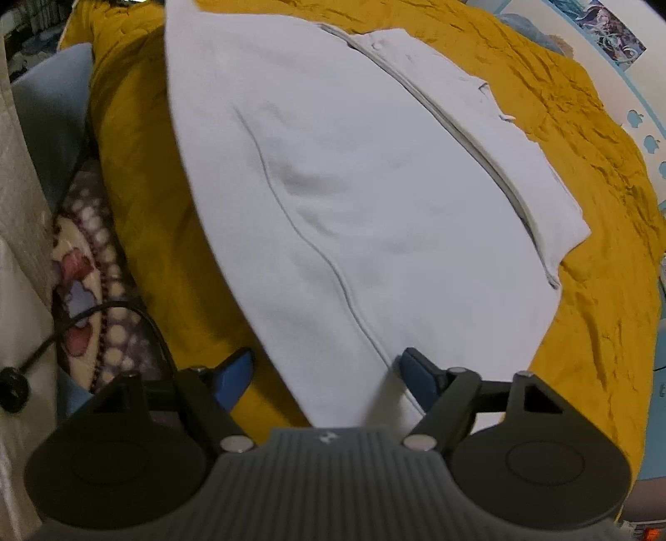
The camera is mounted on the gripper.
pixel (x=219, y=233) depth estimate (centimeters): 16.5
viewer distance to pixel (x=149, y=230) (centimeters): 18.7
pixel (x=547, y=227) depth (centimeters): 34.7
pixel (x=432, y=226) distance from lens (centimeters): 23.6
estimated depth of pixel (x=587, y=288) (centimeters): 35.7
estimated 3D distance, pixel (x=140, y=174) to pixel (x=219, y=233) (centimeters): 10.4
